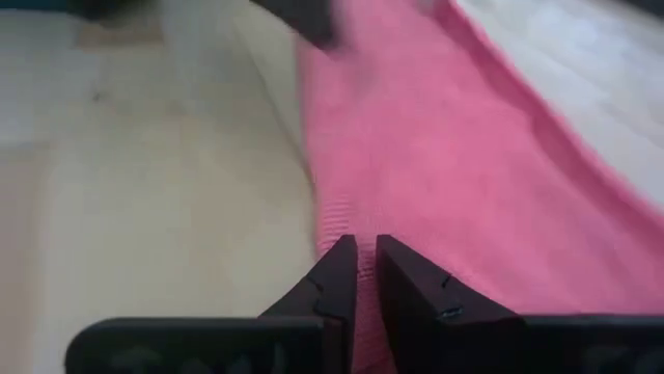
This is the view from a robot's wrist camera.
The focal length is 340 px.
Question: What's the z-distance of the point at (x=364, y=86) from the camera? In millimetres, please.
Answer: 178 mm

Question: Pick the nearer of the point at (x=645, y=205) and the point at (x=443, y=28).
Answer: the point at (x=645, y=205)

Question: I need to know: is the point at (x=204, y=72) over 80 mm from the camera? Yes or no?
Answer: yes

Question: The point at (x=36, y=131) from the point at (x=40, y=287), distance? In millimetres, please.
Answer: 77 mm

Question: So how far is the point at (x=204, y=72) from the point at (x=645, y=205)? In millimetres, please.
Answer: 221 mm

